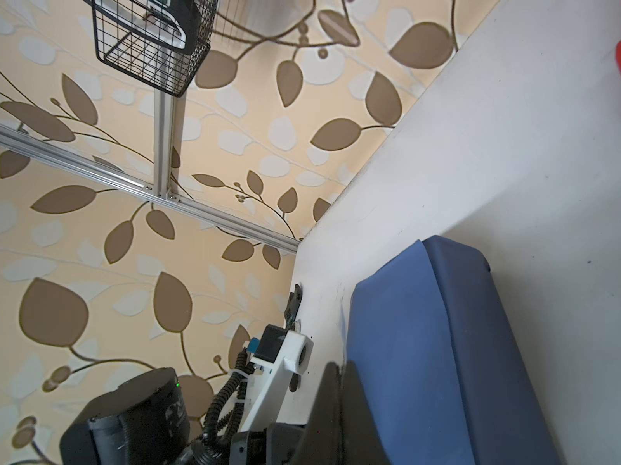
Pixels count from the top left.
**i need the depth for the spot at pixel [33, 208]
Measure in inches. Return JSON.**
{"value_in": 27.1}

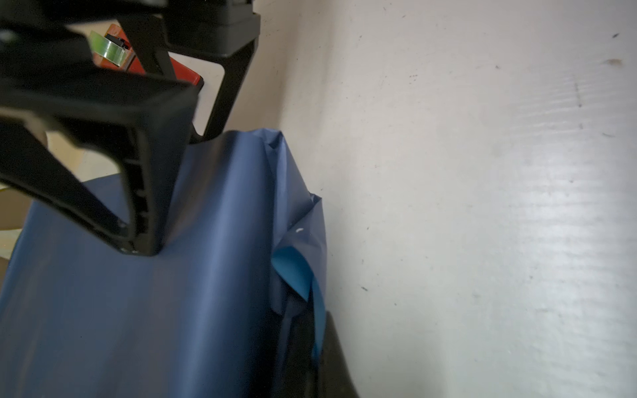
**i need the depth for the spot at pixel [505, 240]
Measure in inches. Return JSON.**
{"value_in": 4.1}

